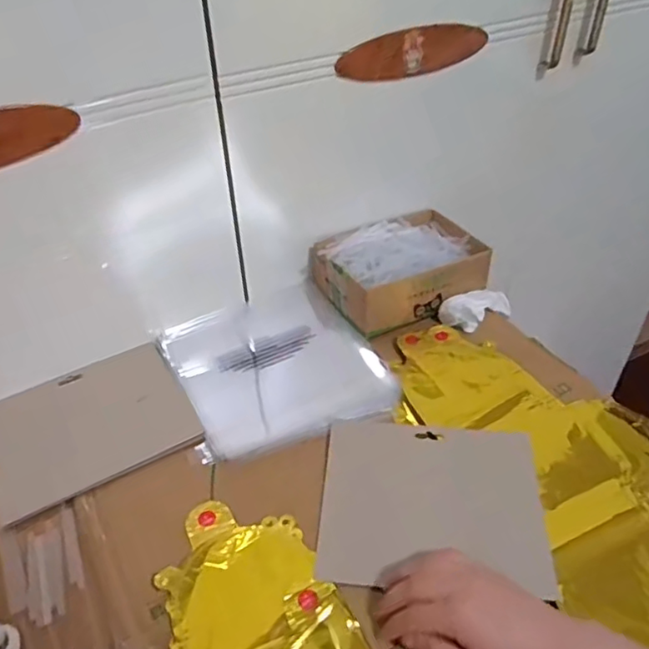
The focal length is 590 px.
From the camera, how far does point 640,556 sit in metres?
0.495

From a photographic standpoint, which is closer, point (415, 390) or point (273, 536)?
point (273, 536)

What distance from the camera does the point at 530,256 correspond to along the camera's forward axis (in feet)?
4.936

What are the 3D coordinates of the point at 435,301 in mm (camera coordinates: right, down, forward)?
(135, -28, 723)

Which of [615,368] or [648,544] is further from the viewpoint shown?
[615,368]

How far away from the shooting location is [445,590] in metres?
0.420

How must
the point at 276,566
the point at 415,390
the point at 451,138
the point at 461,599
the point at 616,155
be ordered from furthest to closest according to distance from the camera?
the point at 451,138
the point at 616,155
the point at 415,390
the point at 276,566
the point at 461,599

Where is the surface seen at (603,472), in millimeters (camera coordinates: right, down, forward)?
(261, 138, 551)

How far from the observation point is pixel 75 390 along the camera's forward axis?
65.6 cm

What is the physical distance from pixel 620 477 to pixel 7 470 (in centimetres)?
58.6

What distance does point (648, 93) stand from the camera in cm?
115.3

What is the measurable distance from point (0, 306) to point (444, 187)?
1.153 metres

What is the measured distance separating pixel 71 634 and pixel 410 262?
51.7 centimetres

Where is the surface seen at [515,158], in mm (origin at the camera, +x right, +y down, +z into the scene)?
(454, -397, 1406)

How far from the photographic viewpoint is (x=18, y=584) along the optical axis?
0.484m

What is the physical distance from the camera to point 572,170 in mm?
1342

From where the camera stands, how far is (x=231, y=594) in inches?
18.65

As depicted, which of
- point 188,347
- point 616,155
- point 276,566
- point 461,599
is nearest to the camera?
point 461,599

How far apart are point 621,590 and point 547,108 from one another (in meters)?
1.110

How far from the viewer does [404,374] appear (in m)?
0.647

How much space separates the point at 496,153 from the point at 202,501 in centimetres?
117.0

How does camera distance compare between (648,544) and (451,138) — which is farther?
(451,138)

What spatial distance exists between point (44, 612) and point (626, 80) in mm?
1289
